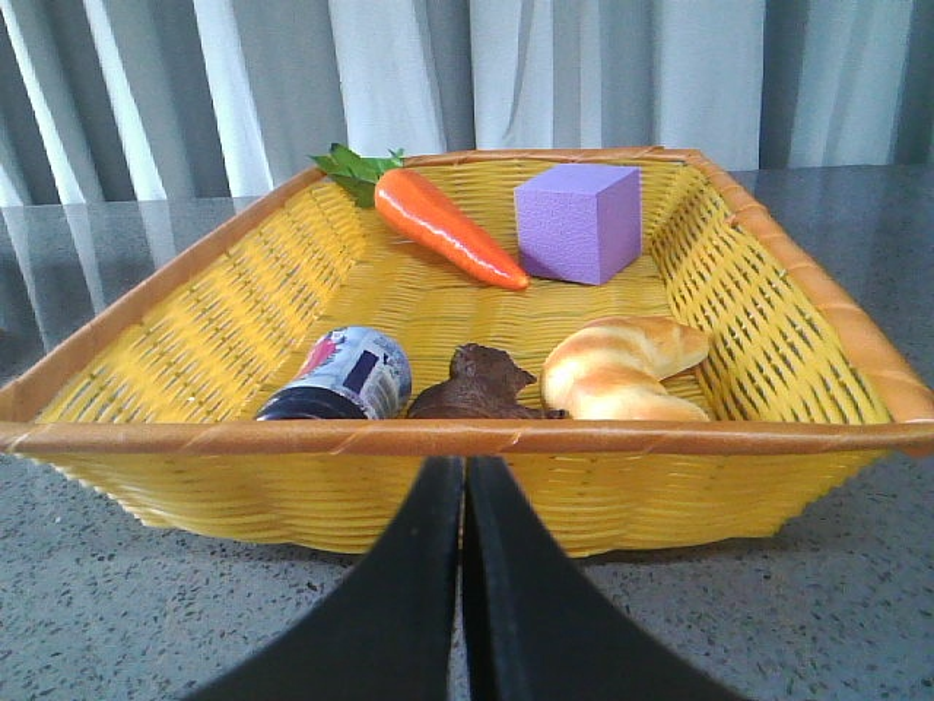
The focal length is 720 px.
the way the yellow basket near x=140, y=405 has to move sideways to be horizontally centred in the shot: right.
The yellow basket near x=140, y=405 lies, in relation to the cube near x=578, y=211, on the left side of it in the image.
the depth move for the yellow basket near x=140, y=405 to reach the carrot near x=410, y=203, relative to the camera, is farther
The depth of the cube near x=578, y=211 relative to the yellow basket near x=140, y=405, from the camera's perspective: farther.
